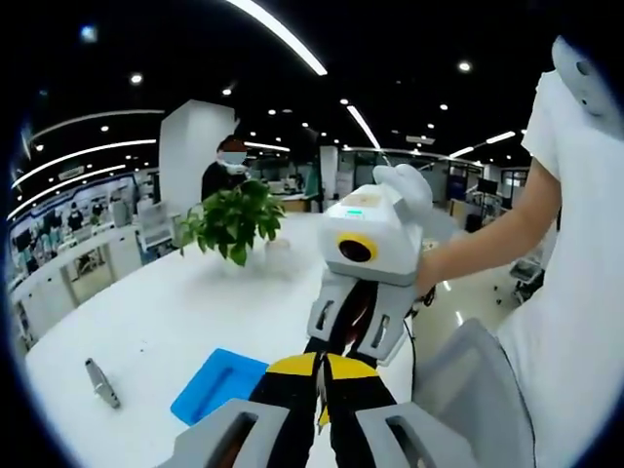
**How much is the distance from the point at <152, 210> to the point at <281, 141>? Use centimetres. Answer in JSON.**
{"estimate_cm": 353.9}

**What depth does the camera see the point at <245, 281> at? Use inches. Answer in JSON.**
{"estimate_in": 25.8}

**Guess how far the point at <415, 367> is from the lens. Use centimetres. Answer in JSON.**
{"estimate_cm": 33.6}

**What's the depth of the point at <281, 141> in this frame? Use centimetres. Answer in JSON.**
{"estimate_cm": 444.6}

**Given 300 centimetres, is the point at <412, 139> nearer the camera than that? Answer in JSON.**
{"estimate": false}

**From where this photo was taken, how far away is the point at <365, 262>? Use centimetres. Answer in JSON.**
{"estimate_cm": 13.7}

